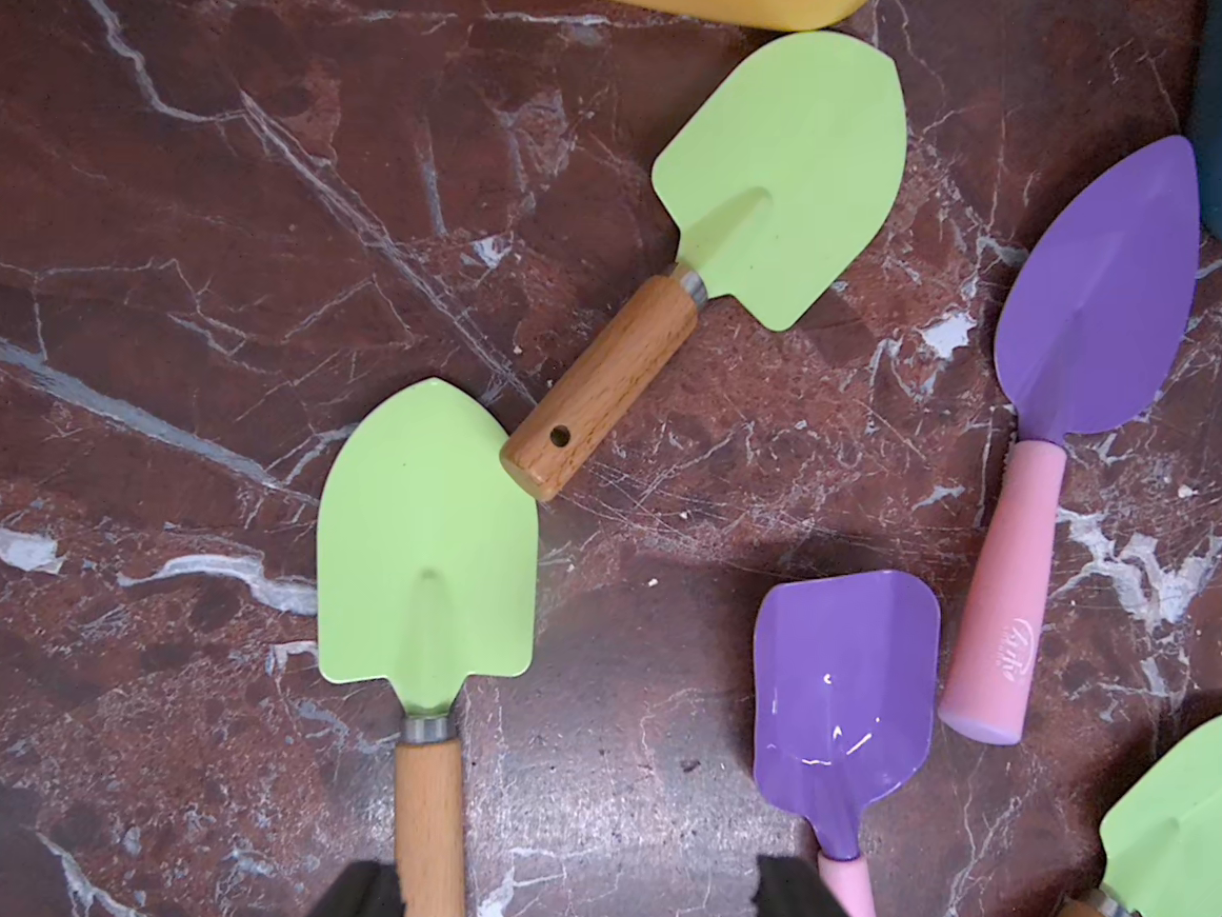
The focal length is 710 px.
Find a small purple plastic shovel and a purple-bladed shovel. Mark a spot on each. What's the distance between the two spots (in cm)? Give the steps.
Small purple plastic shovel: pixel (842, 633), depth ≈ 24.8 cm
Purple-bladed shovel: pixel (1095, 317), depth ≈ 26.7 cm
Offset in the image plane ≈ 14.9 cm
Depth offset = 26.7 - 24.8 = 1.9 cm
Distance = √(offset in the image plane² + depth offset²) = √(14.9² + 1.9²) = 15.0 cm
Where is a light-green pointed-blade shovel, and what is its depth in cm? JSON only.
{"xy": [427, 522], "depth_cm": 24.4}
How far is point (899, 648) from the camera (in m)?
0.25
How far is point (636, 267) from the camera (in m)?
0.25
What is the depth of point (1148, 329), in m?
0.27
